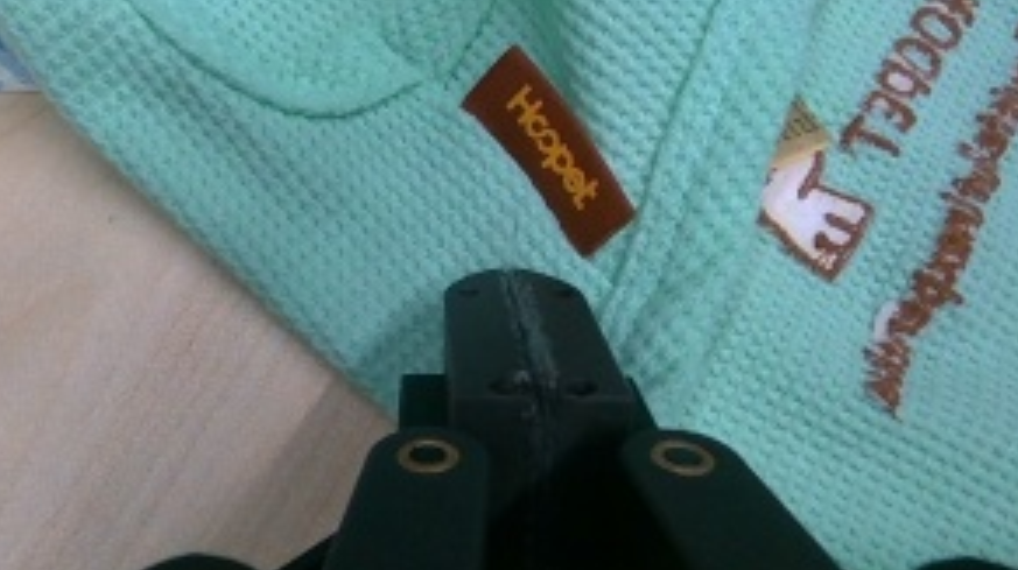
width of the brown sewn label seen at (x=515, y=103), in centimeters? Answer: 1.1
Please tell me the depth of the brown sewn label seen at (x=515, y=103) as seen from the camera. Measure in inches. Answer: 4.8
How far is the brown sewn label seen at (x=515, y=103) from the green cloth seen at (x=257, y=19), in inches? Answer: 1.8
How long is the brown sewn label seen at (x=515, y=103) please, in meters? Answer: 0.034
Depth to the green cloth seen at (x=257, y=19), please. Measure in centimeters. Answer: 12.8
